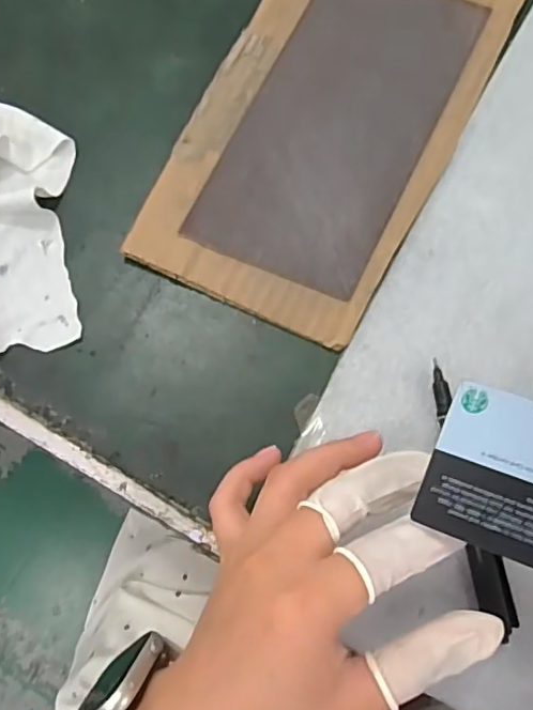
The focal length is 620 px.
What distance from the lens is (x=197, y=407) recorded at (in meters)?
0.32

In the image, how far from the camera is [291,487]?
0.24 meters

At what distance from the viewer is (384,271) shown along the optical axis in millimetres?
337

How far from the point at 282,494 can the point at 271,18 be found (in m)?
0.28

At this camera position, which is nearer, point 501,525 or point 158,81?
point 501,525

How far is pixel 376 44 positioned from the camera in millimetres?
366

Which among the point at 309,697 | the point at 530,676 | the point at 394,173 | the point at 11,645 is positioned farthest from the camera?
the point at 11,645

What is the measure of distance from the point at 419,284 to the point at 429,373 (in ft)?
0.16

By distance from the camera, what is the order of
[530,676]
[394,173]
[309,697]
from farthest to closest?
1. [394,173]
2. [530,676]
3. [309,697]

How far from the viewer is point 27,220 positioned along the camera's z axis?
0.34 metres

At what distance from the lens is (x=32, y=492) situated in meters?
1.03

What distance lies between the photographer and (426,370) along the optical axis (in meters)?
0.32

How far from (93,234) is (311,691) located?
0.824ft

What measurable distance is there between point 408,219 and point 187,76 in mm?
150

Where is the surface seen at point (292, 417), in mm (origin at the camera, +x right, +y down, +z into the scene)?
(13, 33, 317)

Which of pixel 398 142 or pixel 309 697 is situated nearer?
pixel 309 697

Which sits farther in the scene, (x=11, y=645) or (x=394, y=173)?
(x=11, y=645)

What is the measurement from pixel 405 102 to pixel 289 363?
0.528 feet

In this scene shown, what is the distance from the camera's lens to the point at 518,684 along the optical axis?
0.931 ft

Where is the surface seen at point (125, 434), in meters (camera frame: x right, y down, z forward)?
(-0.073, 0.042, 0.313)

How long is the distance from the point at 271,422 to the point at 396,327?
0.08 metres

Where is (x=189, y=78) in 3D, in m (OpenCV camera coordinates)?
(-0.045, -0.156, 0.360)

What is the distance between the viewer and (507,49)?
37.3 centimetres
